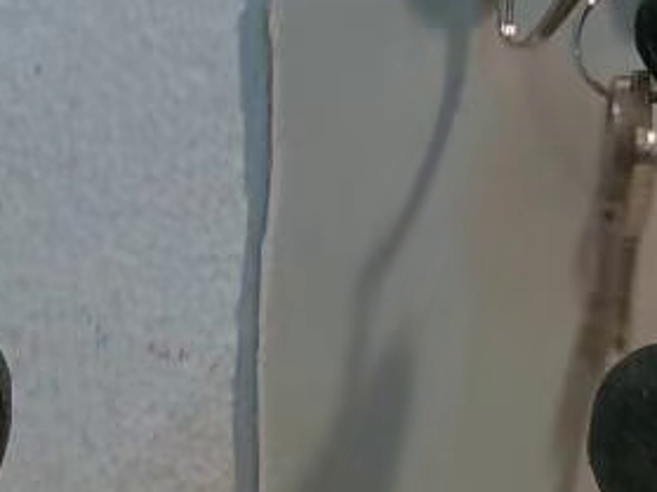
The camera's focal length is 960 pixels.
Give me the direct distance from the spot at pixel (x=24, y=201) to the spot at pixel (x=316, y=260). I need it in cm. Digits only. 5.7
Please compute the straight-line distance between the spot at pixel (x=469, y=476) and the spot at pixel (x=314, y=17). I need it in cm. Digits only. 10.8
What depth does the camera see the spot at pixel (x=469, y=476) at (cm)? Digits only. 21.6
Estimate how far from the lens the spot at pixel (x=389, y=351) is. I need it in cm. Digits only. 19.5
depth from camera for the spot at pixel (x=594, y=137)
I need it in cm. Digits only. 21.5
